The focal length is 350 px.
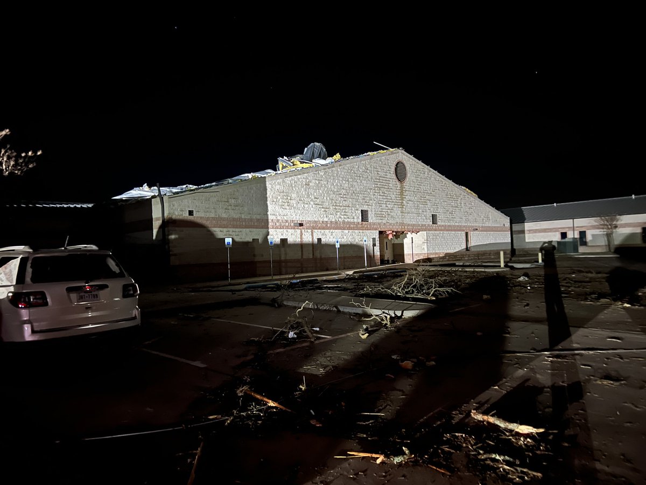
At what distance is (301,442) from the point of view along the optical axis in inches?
126

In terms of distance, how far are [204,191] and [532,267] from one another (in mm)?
19248

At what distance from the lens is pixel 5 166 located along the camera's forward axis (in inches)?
763

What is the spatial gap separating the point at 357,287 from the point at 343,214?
13.6 meters

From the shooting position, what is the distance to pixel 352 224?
27.8 metres

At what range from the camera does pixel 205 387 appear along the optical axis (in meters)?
4.63

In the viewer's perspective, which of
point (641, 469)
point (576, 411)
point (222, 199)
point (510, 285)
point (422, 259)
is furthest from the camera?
point (422, 259)

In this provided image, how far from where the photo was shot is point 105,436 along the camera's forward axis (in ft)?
11.2

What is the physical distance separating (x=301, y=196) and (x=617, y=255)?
962 inches

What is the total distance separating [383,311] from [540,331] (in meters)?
3.26

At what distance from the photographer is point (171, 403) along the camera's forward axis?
4141 millimetres

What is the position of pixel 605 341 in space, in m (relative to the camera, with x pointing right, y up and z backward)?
(4.59, -1.60, -5.74)

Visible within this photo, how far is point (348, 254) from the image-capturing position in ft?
89.9

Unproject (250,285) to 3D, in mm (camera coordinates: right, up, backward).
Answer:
(-3449, -2024, -16734)

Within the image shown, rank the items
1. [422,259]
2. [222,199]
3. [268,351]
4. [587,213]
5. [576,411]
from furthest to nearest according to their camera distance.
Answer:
1. [587,213]
2. [422,259]
3. [222,199]
4. [268,351]
5. [576,411]

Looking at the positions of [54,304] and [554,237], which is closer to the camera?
[54,304]

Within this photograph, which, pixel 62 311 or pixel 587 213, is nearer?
pixel 62 311

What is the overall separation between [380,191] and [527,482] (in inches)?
1100

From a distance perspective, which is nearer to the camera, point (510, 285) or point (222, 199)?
point (510, 285)

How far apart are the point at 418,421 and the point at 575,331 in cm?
478

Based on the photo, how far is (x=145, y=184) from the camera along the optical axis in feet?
92.5

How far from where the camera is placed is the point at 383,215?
29.7 metres

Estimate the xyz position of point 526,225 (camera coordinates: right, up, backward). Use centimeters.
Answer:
(2961, 246, -5144)
